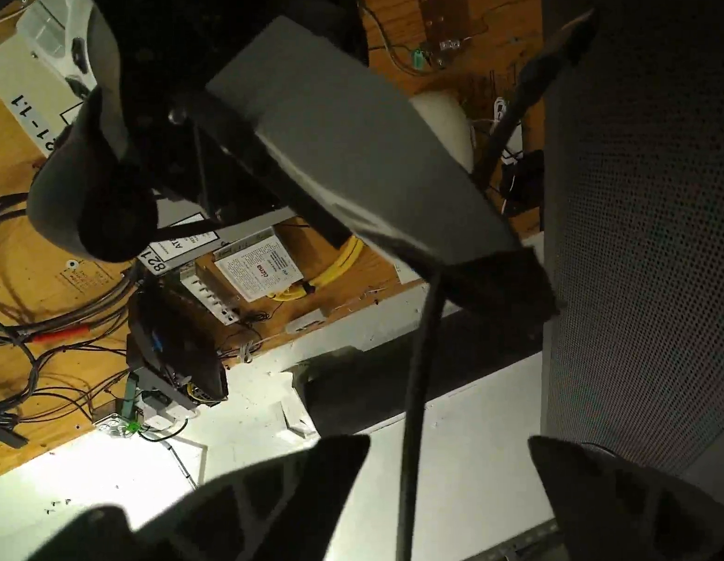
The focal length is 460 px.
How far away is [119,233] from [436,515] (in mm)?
1689

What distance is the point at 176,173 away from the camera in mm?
140

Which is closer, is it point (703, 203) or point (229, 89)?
point (229, 89)

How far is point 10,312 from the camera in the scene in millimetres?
1194

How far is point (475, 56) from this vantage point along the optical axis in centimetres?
106.3

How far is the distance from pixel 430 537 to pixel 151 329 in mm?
1154

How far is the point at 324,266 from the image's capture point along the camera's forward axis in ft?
4.571

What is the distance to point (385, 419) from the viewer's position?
1.700 meters

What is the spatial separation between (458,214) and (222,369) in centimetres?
149.2

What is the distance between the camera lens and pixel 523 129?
123.4cm

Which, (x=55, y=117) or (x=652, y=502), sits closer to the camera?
(x=652, y=502)

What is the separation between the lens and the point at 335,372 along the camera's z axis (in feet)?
5.687

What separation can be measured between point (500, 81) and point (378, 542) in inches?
61.53

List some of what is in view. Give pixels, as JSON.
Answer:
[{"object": "dark plug", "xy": [564, 36]}, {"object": "cable", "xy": [409, 447]}]

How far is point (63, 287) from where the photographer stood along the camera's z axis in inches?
47.31

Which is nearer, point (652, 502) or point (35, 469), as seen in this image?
point (652, 502)

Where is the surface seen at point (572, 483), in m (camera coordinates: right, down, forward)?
(0.044, 0.043, 0.086)

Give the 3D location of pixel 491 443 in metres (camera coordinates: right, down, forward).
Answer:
(0.488, 0.628, 1.652)
